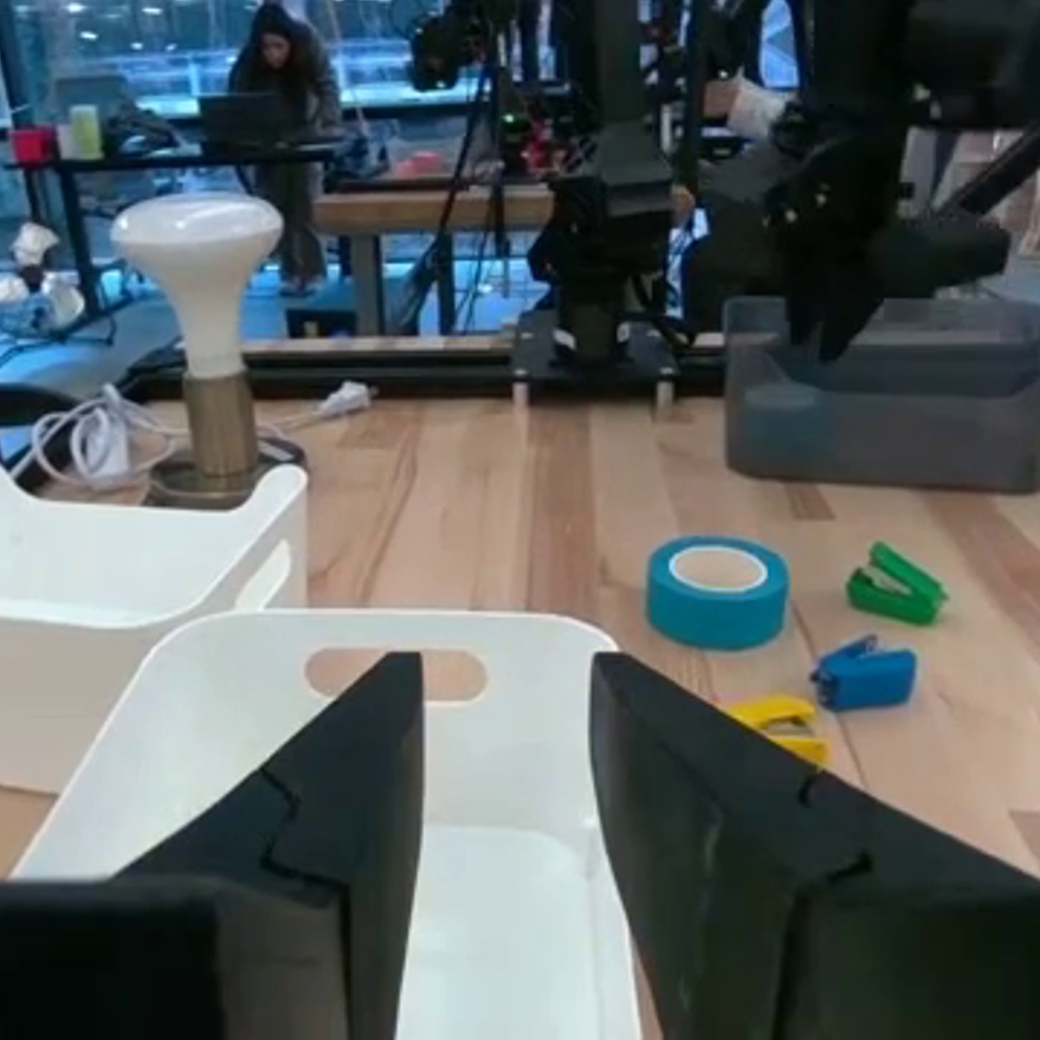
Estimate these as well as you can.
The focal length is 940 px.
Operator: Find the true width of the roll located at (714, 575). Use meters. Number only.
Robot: 0.059
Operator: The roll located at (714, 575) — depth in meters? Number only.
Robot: 0.422
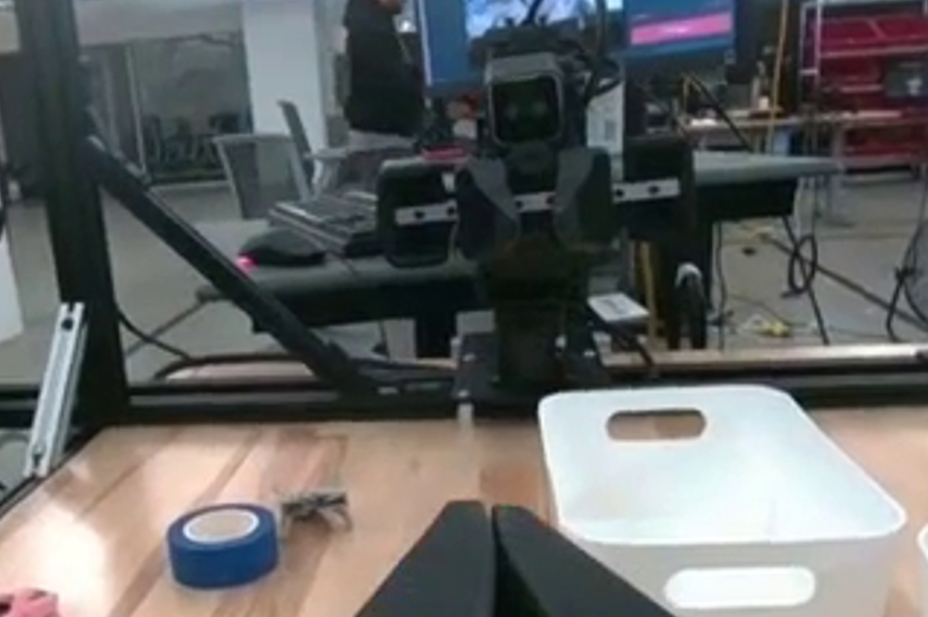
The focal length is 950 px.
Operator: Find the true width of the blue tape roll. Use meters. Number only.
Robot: 0.061
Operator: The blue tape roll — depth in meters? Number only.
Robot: 0.527
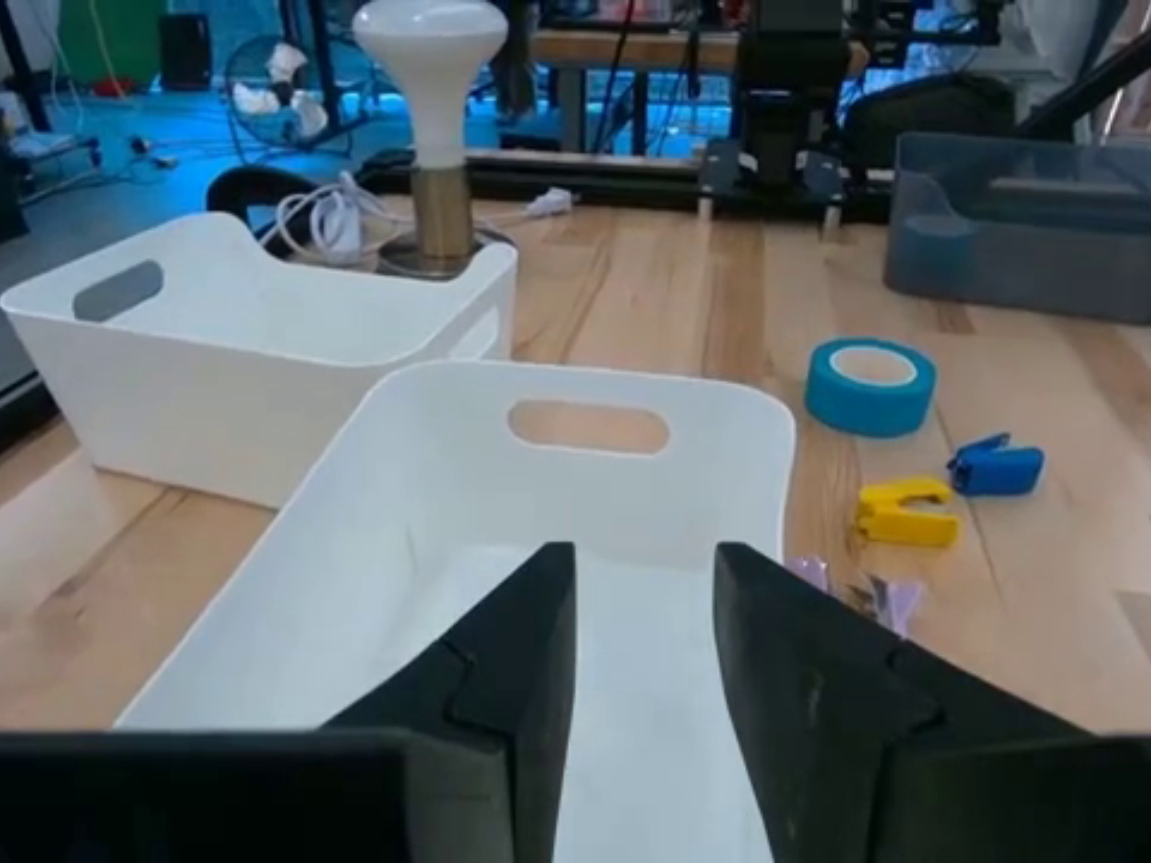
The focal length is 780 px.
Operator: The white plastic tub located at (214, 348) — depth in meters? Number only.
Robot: 0.283
